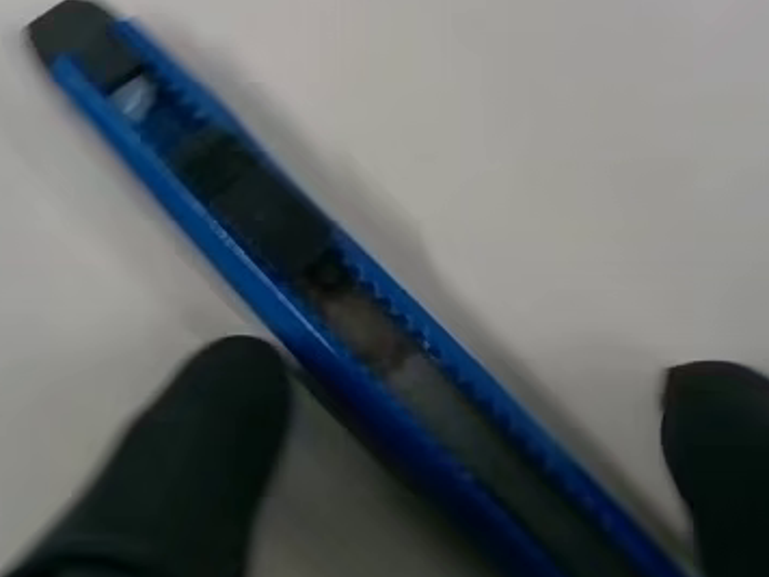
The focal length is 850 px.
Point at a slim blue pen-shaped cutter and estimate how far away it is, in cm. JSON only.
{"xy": [405, 383], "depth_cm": 10.1}
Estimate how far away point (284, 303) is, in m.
0.103
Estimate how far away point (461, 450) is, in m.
0.098
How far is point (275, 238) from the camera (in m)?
0.107
